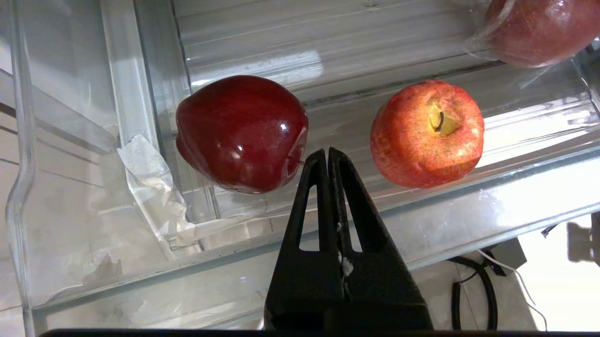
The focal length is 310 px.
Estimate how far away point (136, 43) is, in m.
0.209
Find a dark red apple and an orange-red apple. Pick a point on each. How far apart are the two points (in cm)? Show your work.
Dark red apple: pixel (241, 133), depth ~ 18.2 cm
Orange-red apple: pixel (426, 133), depth ~ 19.0 cm
Difference in the image plane ~ 11.4 cm
Depth difference = 19.0 - 18.2 = 0.8 cm
Total distance = sqrt(difference in the image plane**2 + depth difference**2) = sqrt(11.4**2 + 0.8**2) = 11.4 cm
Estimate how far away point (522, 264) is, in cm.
108.6
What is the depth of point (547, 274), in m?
1.082
